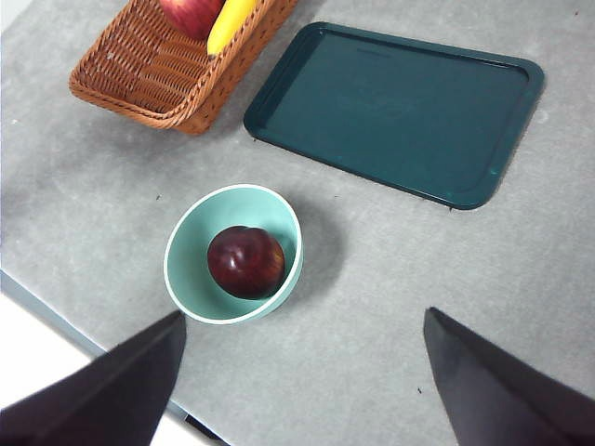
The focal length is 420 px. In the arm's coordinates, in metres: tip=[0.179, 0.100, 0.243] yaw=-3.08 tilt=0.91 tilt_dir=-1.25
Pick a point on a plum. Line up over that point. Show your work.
Plum: at (246, 261)
Going straight down, the gripper lands at: (399, 401)
Error right in the picture ≈ -0.099 m
Error up in the picture ≈ 0.095 m
Picture right, in the arm's axes = (cos(yaw), sin(yaw)) = (cos(-3.08), sin(-3.08)) = (-0.998, -0.062)
Picture up, in the arm's axes = (-sin(yaw), cos(yaw)) = (0.062, -0.998)
Move = error right × picture right + error up × picture up = -0.099 × (-0.998, -0.062) + 0.095 × (0.062, -0.998) = (0.105, -0.089) m
Target = tip + move = (0.179, 0.100) + (0.105, -0.089) = (0.284, 0.011) m
Length of the move = √(0.105² + (-0.089)²) = 0.138 m
Lined up before the move (within 0.02 m)? 0.138 ≥ 0.02, so no
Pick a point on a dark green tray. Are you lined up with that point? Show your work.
Dark green tray: at (400, 106)
Going straight down, the gripper lands at: (399, 401)
Error right in the picture ≈ 0.029 m
Error up in the picture ≈ 0.266 m
Picture right, in the arm's axes = (cos(yaw), sin(yaw)) = (cos(-3.08), sin(-3.08)) = (-0.998, -0.062)
Picture up, in the arm's axes = (-sin(yaw), cos(yaw)) = (0.062, -0.998)
Move = error right × picture right + error up × picture up = 0.029 × (-0.998, -0.062) + 0.266 × (0.062, -0.998) = (-0.012, -0.267) m
Target = tip + move = (0.179, 0.100) + (-0.012, -0.267) = (0.167, -0.167) m
Length of the move = √((-0.012)² + (-0.267)²) = 0.267 m
Lined up (within 0.02 m)? 0.267 ≥ 0.02, so no
